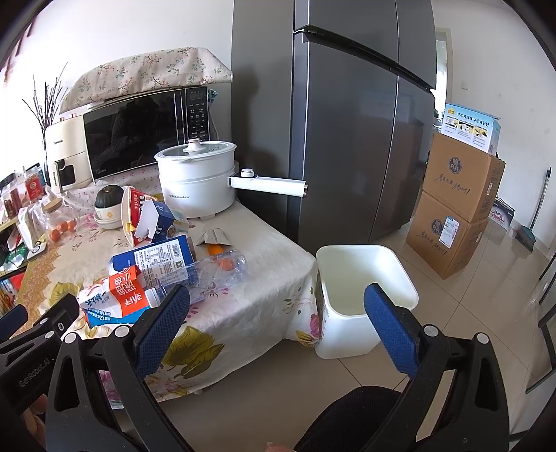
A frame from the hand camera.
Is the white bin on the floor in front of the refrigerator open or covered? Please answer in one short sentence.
The white bin is open at the top.
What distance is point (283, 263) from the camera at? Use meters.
~0.426 m
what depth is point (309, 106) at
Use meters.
~0.471 m
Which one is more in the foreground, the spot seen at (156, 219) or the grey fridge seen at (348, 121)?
the spot seen at (156, 219)
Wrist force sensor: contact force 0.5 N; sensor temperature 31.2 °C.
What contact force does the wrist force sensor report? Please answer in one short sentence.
The wrist force sensor reports a contact force of 0.5 N.
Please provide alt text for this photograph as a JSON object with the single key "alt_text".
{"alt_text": "A robot gripper's view of a room with a cluttered table, a microwave oven and a tall dark grey refrigerator."}
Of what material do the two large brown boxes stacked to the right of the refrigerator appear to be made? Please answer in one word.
Cardboard
